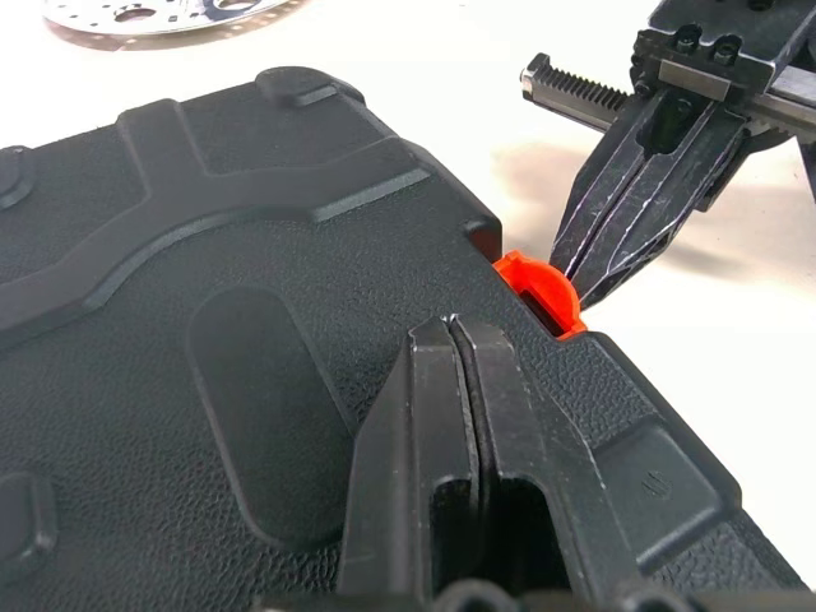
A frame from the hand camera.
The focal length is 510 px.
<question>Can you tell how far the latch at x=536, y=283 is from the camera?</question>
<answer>approx. 0.116 metres</answer>
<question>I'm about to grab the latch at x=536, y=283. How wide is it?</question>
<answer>approx. 0.011 metres</answer>
